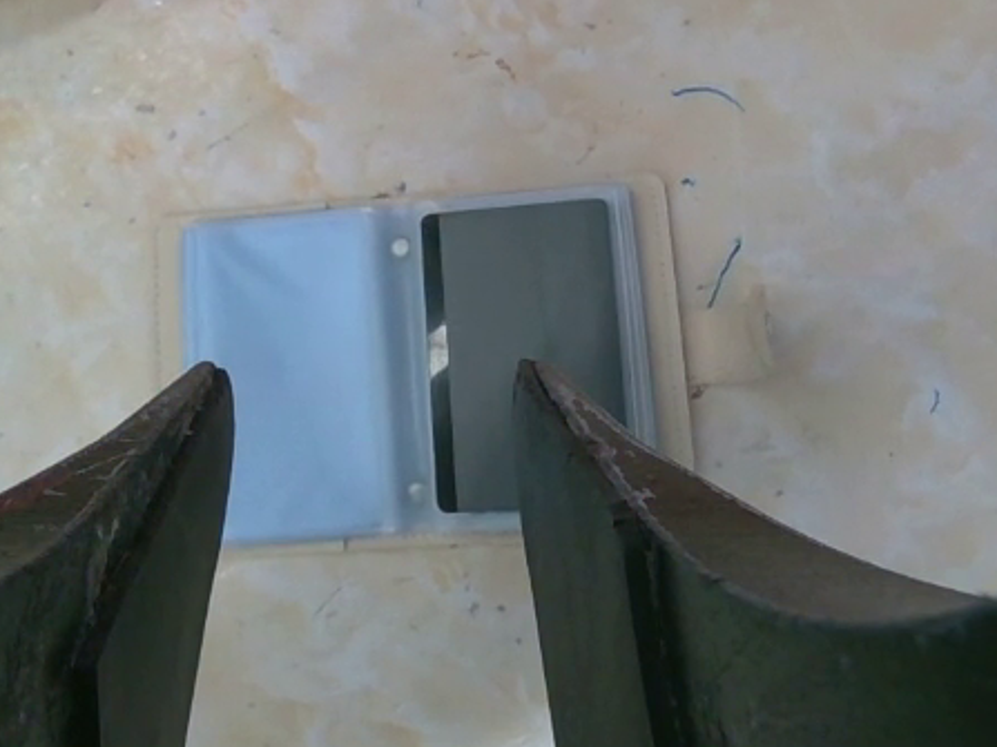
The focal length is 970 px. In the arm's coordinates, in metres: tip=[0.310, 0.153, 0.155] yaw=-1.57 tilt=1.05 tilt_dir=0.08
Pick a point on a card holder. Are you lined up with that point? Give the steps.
Card holder: pixel (288, 357)
Going straight down, the gripper lands at: (441, 405)
Gap right in the picture: about -0.046 m
Gap up in the picture: about 0.014 m
Picture right, in the arm's axes = (cos(yaw), sin(yaw)) = (cos(-1.57), sin(-1.57)) = (0.001, -1.000)
Picture up, in the arm's axes = (-sin(yaw), cos(yaw)) = (1.000, 0.001)
Move = gap right * picture right + gap up * picture up = -0.046 * (0.001, -1.000) + 0.014 * (1.000, 0.001) = (0.014, 0.046) m
Goal = tip + move = (0.310, 0.153) + (0.014, 0.046) = (0.324, 0.199) m
Length of the move = sqrt(0.014^2 + 0.046^2) = 0.048 m
Lined up (within 0.02 m)? 0.048 >= 0.02, so no
